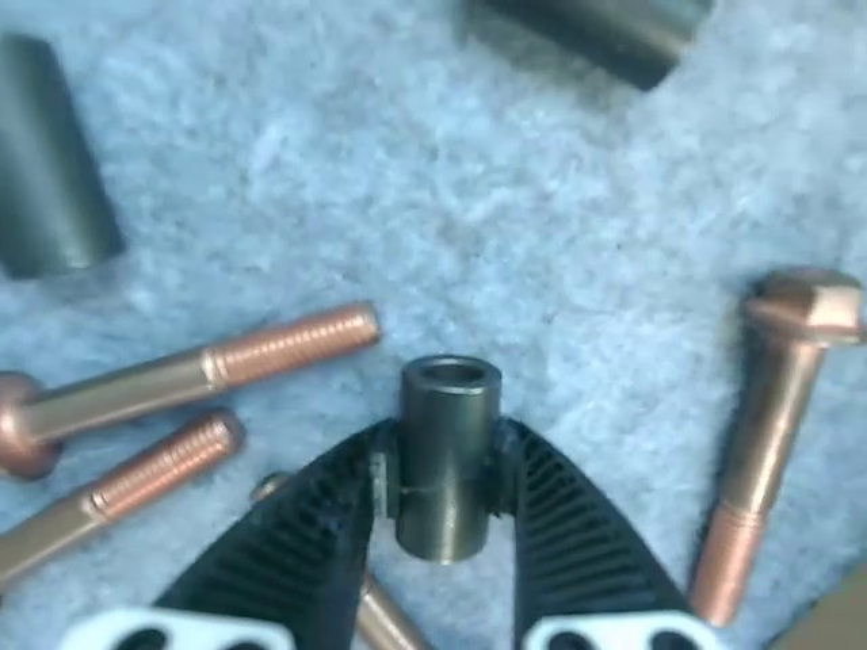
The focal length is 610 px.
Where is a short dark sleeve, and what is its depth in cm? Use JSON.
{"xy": [447, 393], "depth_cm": 10.0}
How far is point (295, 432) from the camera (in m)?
0.119
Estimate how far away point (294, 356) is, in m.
0.108
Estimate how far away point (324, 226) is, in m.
0.107
